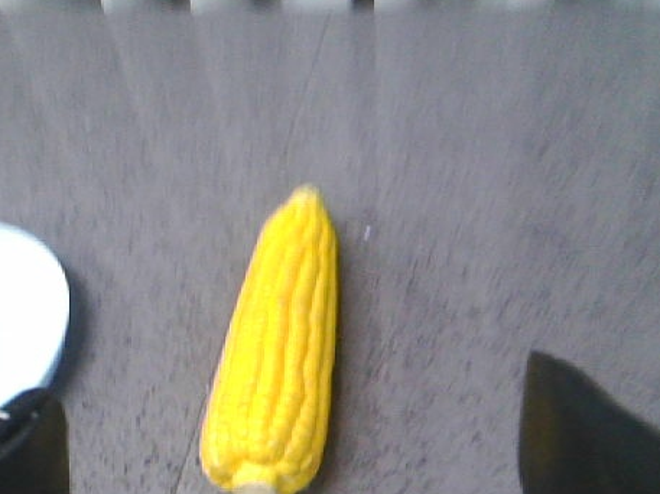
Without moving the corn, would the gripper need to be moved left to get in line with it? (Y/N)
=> Y
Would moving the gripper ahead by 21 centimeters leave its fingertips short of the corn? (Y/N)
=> N
